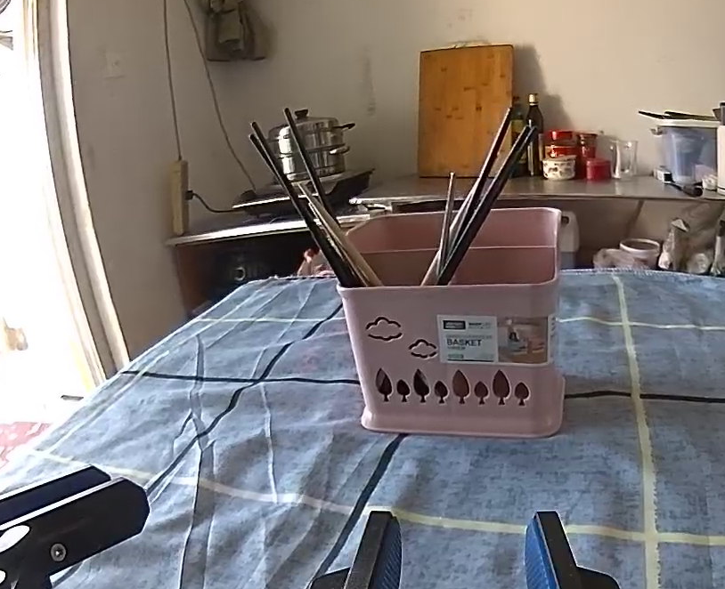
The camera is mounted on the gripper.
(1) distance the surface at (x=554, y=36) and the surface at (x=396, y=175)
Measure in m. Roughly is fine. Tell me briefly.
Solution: About 0.7 metres, straight-line.
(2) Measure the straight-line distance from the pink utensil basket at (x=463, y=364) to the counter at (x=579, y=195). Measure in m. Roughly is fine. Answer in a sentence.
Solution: That's roughly 1.0 metres.
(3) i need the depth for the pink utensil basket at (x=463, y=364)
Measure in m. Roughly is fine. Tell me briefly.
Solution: About 0.4 metres.
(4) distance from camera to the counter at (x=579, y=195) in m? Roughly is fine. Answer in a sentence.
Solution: The counter at (x=579, y=195) sits about 1.2 metres away.
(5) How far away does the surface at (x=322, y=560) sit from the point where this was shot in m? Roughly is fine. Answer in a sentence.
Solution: I'd say 0.3 metres.
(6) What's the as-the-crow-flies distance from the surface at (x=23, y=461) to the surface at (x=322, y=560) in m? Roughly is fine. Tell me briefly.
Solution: About 0.3 metres.
